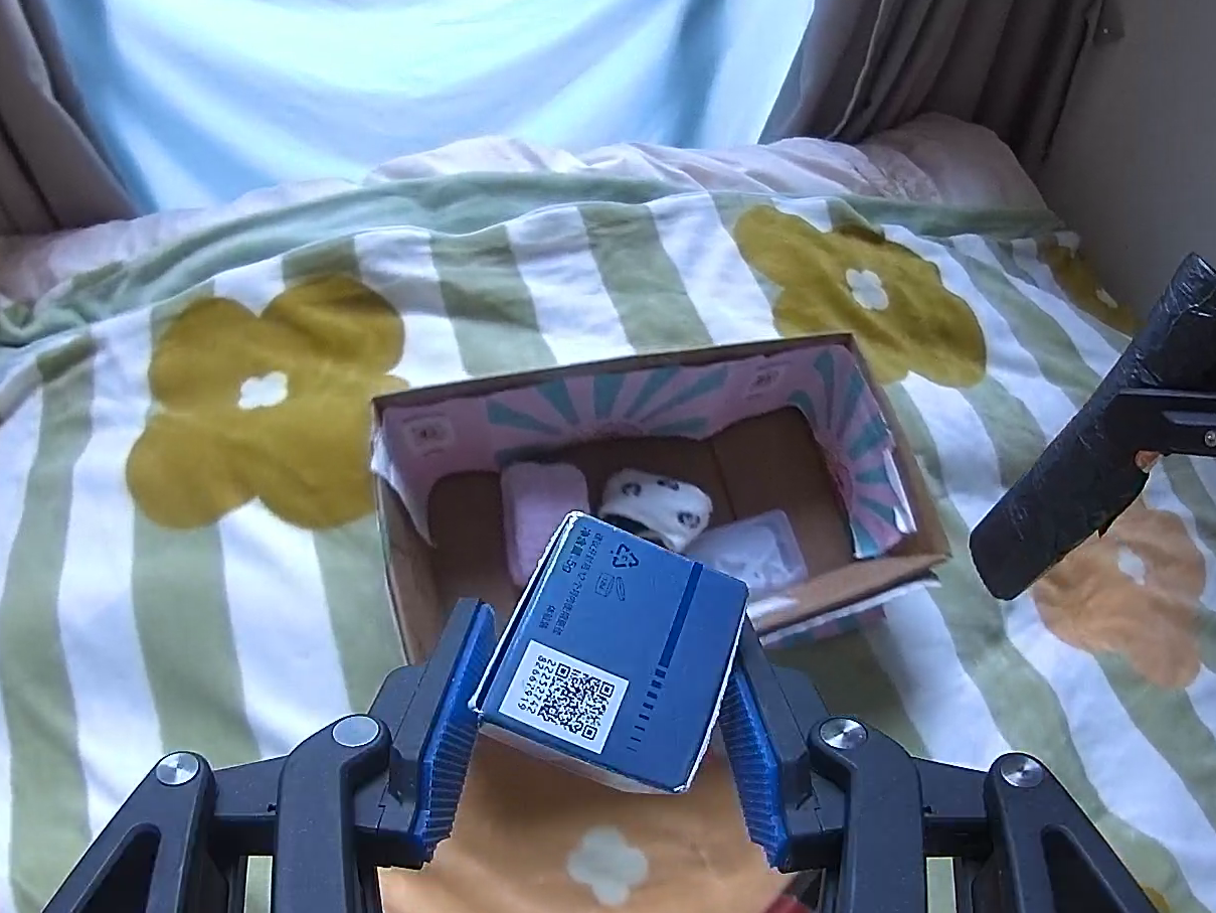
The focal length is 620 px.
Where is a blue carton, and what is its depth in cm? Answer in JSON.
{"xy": [614, 654], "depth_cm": 9.2}
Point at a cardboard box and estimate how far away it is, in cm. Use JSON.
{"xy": [776, 423], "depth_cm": 46.8}
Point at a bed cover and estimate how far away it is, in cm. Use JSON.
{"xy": [95, 541], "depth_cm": 34.6}
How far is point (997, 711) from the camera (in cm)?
37.8
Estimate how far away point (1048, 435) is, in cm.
48.5
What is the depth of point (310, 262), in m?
0.499
